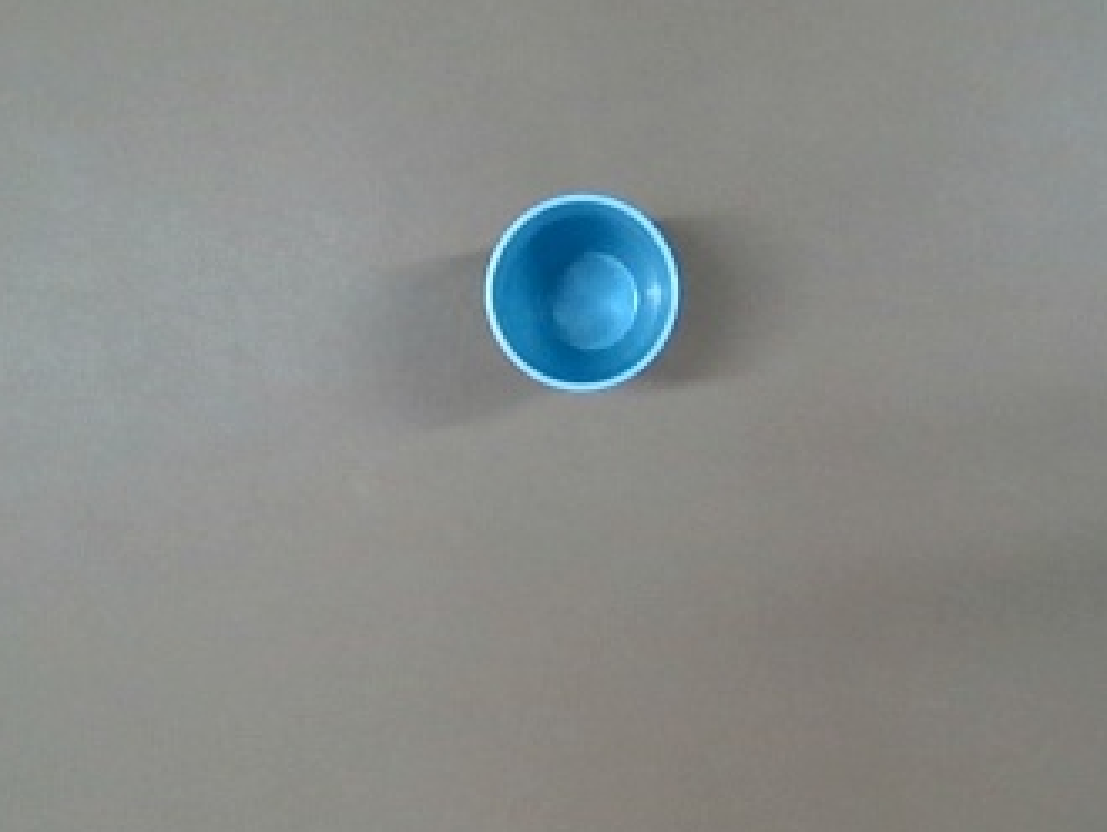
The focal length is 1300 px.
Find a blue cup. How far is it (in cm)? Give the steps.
Location: (585, 273)
Endpoints: (583, 196), (583, 390)
Size in the image = 390 - 196 = 194 px
True size ≈ 8.1 cm
Depth = focal length × true size / size in the image = 1300 × 8.1 / 194 = 54.3 cm
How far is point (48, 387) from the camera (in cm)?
62.1
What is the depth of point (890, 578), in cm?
64.0
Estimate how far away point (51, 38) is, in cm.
60.4
